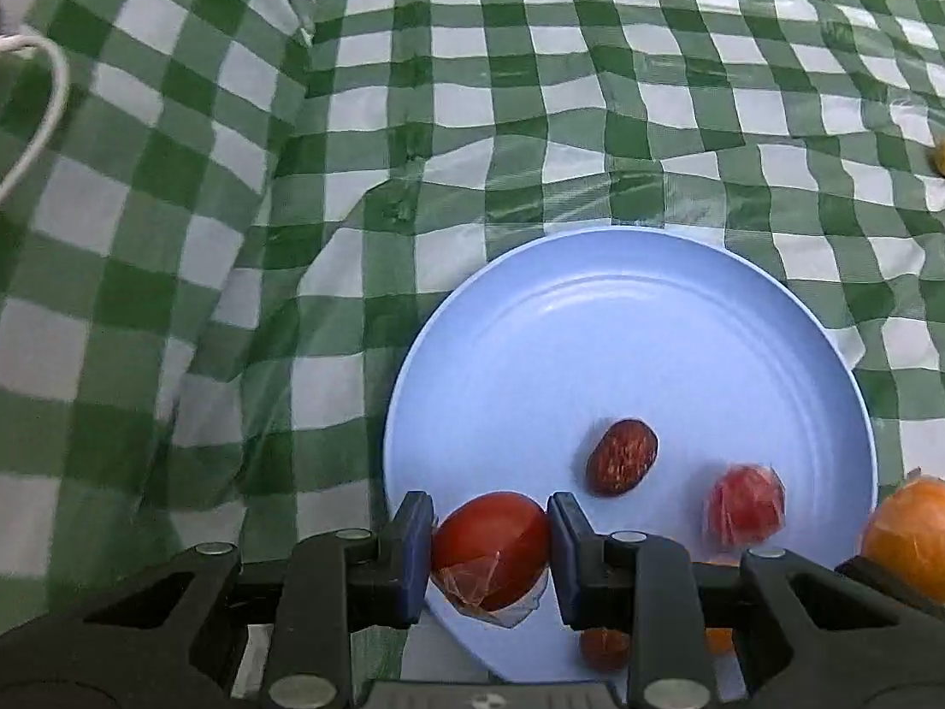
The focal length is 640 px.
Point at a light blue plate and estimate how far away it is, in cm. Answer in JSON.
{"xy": [581, 332], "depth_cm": 27.1}
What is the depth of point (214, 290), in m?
0.23
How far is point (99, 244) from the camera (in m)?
0.20
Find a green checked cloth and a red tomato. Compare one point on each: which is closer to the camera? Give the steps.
Green checked cloth: pixel (381, 34), depth ~ 36.3 cm
Red tomato: pixel (491, 548), depth ~ 12.8 cm
Depths: 12.8 < 36.3
Closer to the camera: red tomato
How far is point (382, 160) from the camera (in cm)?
31.5
